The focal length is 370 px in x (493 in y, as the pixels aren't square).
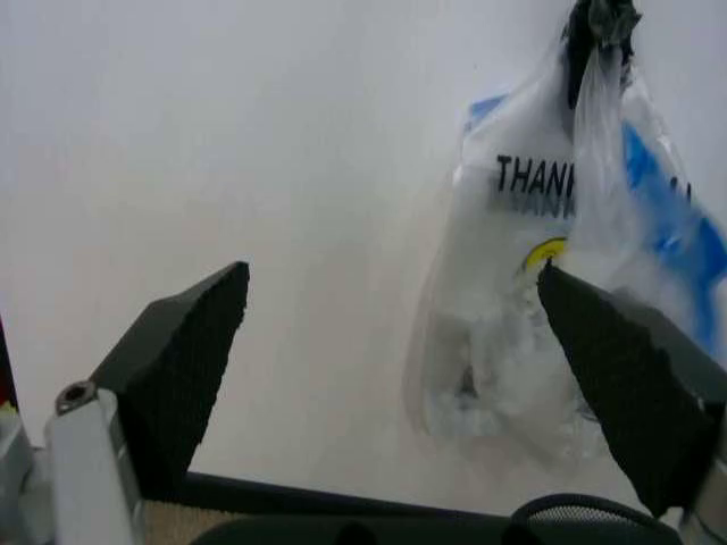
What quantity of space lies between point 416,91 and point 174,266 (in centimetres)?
36.6

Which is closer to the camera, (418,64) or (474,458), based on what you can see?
(418,64)

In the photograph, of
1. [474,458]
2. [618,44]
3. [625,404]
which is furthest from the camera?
[474,458]

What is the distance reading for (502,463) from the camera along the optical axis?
56.2cm

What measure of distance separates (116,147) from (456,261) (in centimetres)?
44.3

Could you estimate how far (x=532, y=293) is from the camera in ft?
1.50

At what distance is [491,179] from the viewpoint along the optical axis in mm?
406

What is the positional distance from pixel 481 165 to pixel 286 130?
9.30 inches

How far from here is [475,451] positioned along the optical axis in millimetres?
556

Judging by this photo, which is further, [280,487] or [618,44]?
[280,487]

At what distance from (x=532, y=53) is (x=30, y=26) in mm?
603

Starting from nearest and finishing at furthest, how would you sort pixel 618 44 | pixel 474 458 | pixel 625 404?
pixel 625 404, pixel 618 44, pixel 474 458

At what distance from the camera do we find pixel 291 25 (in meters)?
0.43

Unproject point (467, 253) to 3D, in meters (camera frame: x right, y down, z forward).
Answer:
(0.121, -0.016, 0.430)

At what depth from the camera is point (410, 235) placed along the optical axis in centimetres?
48.6

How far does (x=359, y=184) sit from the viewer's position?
474 mm

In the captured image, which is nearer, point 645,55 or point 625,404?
point 625,404

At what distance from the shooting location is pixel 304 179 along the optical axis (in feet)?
1.56

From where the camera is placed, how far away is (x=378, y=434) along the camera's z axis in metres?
0.55

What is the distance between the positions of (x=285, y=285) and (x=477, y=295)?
0.25 meters

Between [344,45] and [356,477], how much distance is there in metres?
0.46

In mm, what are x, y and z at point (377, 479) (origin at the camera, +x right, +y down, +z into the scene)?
(22, 242, 572)

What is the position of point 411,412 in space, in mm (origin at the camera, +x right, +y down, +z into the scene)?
(71, 155, 543)
